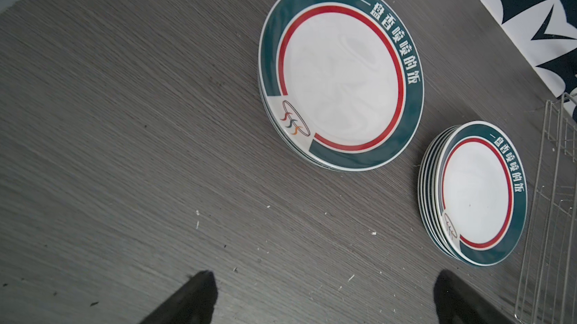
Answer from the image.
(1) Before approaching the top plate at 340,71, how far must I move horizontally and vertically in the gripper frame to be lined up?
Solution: You'd move 2.4cm right and 4.7cm up.
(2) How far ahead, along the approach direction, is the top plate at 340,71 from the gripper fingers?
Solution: The top plate at 340,71: 22.0cm.
